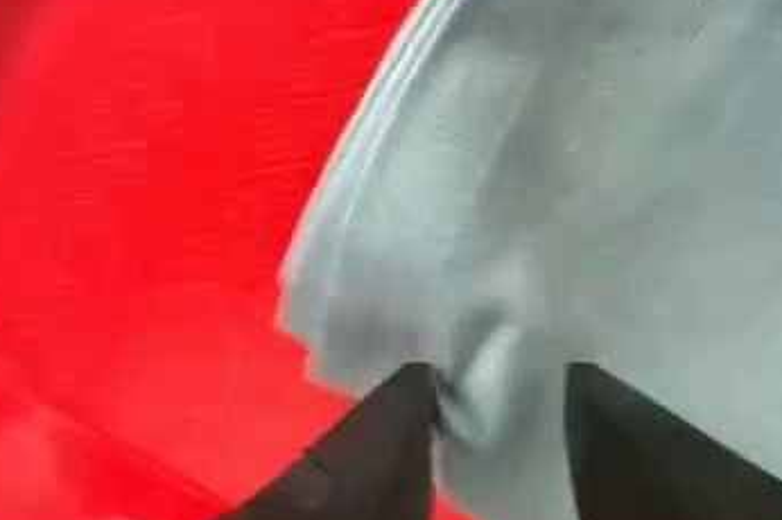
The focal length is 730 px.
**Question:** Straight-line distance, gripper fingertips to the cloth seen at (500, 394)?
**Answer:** 6 mm

